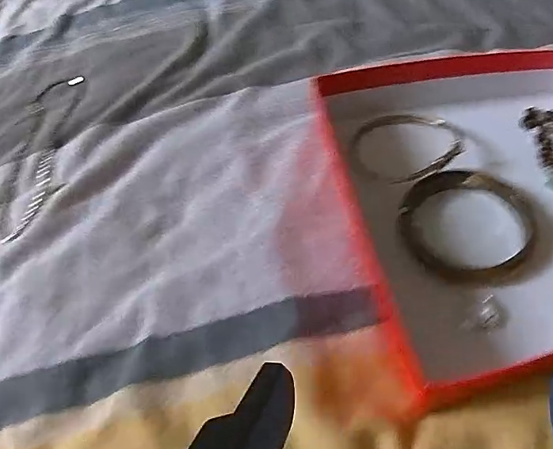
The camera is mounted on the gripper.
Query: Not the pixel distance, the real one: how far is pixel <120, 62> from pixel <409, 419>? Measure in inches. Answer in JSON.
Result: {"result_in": 14.9}
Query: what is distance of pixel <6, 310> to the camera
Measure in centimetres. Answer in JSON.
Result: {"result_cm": 25.3}
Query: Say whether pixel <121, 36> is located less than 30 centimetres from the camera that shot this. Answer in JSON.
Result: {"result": false}
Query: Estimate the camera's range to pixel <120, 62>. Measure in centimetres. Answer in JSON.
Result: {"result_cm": 41.4}
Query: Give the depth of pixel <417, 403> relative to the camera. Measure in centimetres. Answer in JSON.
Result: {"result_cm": 18.8}
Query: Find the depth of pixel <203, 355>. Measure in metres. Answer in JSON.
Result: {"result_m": 0.223}
